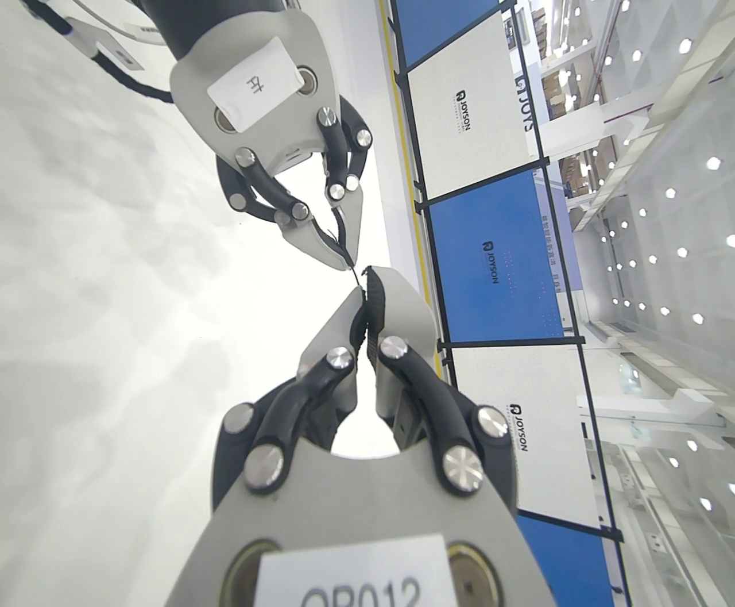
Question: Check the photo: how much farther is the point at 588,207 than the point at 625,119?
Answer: ~1.26 m

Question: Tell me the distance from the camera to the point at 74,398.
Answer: ~0.19 m

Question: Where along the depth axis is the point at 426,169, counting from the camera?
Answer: ~2.53 m

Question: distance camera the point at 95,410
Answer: ~0.19 m

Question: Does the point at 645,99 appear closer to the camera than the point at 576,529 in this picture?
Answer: no

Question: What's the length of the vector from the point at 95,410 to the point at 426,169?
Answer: ~2.76 m

